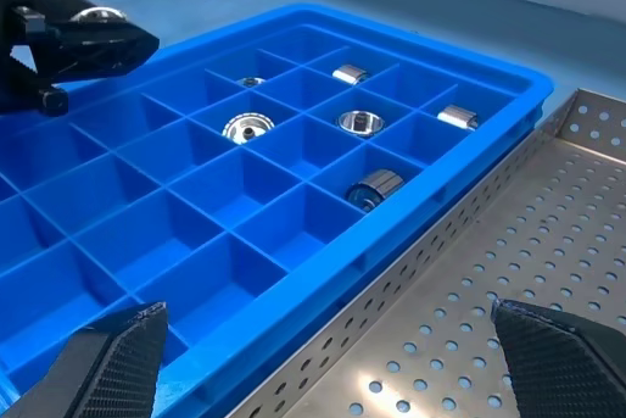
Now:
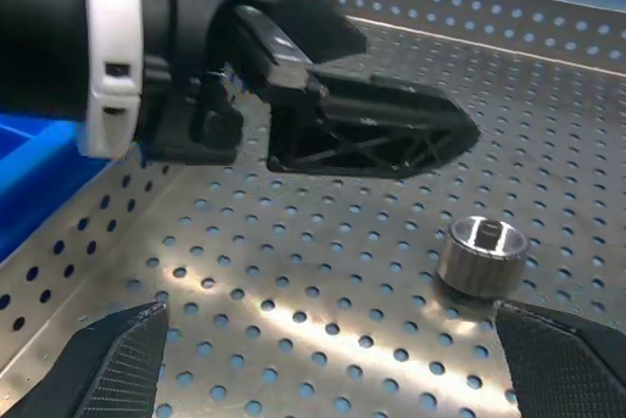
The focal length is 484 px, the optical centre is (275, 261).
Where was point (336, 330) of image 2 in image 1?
out of view
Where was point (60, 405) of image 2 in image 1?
on the gripper
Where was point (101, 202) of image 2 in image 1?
[325, 343]
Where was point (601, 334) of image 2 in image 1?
on the gripper
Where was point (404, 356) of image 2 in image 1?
out of view
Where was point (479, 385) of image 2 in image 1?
out of view
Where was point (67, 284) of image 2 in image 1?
out of view
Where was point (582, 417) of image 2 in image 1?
on the gripper
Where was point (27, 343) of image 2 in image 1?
out of view
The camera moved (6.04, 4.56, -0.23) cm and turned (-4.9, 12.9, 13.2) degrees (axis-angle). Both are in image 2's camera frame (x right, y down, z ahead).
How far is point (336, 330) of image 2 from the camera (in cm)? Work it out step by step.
In image 1: out of view, so can't triangulate
Depth ≈ 22.0 cm
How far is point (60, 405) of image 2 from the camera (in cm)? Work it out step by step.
In image 1: it moves with the camera, so can't triangulate
Depth ≈ 6.3 cm
